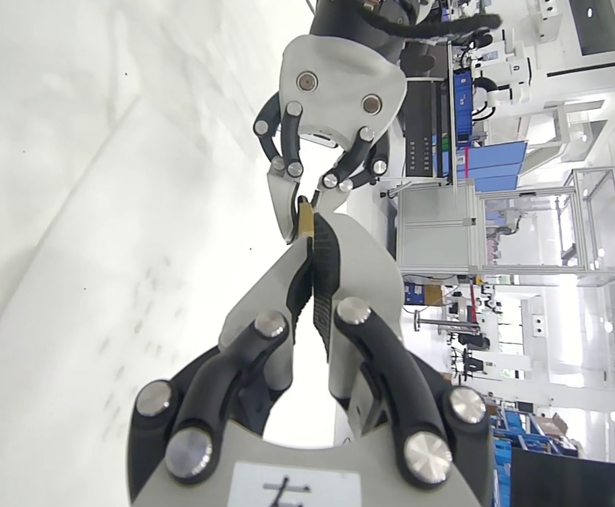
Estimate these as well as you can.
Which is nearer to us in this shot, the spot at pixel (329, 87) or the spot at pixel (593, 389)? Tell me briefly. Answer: Looks like the spot at pixel (329, 87).
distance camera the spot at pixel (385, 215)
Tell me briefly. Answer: Roughly 3265 mm.
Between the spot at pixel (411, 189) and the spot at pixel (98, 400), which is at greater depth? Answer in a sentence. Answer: The spot at pixel (411, 189) is more distant.
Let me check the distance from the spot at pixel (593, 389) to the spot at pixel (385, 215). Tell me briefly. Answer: About 5591 mm, straight-line.
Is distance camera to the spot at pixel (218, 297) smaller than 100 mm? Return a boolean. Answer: False
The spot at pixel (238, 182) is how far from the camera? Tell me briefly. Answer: Close to 298 mm.
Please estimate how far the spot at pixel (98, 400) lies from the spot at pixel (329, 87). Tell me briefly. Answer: Straight line: 237 mm.
